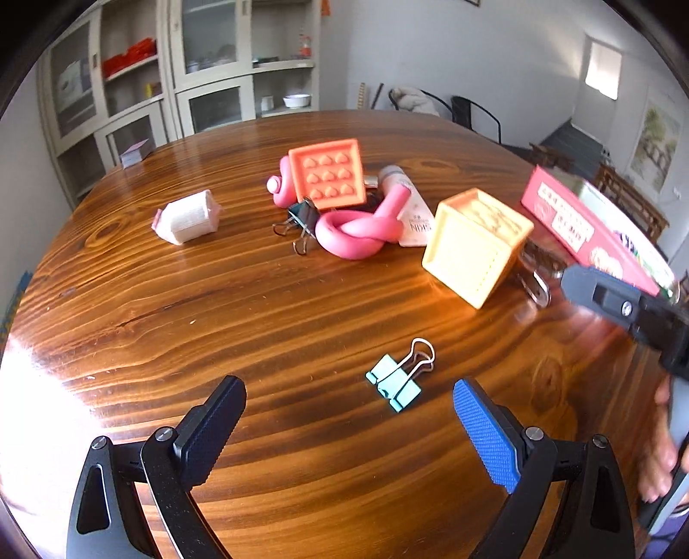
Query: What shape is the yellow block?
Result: It is shaped like a cube.
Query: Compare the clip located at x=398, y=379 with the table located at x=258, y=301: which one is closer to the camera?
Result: The clip, by the look of it.
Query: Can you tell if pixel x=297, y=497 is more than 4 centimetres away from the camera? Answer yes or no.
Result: yes
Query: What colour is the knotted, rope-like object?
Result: Bright pink
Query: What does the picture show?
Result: A gripper is held over a shiny wooden table with binder clips, toy blocks, a pink knotted object and other small items on it, with cabinets and chairs in the background.
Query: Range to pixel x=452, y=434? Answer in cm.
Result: About 11.4 centimetres from the camera.
